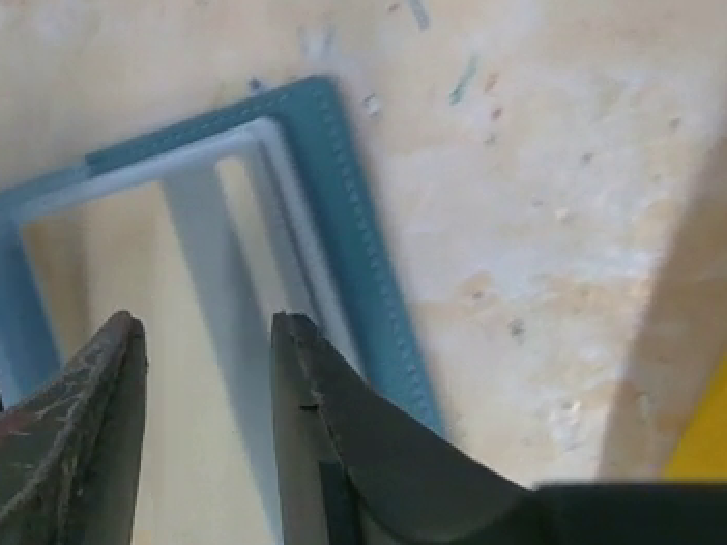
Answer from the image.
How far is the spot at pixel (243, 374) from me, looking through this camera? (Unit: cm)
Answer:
20.5 centimeters
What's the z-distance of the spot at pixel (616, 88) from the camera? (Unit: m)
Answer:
0.188 meters
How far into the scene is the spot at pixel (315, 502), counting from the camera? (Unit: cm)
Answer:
8.8 centimeters
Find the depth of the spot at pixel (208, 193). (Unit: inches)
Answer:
7.7 inches
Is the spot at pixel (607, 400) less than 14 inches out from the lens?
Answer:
Yep
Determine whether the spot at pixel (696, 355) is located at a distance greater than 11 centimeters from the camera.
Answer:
Yep
